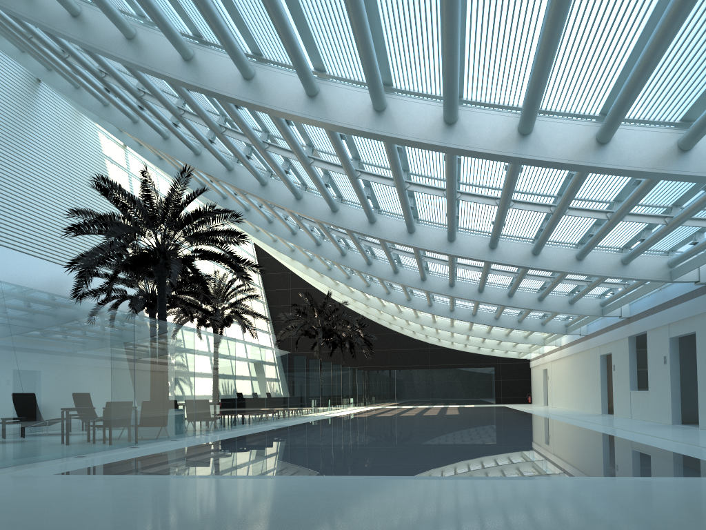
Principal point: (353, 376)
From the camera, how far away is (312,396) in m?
27.3

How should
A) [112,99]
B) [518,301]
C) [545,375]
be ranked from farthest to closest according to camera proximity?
[545,375] > [518,301] > [112,99]

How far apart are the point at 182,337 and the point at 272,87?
7325 mm

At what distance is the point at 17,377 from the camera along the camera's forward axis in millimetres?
8794

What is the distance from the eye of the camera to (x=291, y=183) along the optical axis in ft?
44.3

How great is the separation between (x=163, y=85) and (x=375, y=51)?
6.10 meters

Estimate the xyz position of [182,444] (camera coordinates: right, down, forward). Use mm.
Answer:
(-3577, 1405, 12599)

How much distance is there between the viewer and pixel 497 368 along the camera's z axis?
144ft

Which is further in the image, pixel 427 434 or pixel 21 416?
pixel 427 434

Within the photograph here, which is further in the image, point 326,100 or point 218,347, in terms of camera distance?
point 218,347

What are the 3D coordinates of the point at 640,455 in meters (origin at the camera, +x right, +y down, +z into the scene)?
(4.28, 1.17, 8.94)

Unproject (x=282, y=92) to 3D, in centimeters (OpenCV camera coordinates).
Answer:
(-96, -388, 819)

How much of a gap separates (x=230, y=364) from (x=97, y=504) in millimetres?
12024

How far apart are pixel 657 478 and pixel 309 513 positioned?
4081 mm

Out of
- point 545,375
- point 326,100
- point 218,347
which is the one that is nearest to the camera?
point 326,100

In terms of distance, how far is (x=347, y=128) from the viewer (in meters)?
8.07

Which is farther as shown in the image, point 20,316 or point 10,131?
point 10,131

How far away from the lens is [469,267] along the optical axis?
1691 centimetres

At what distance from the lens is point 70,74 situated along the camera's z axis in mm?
13900

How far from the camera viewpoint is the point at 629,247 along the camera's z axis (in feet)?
43.6

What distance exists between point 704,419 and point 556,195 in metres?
6.67

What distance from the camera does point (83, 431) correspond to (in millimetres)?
10338

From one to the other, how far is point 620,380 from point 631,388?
1.13 meters
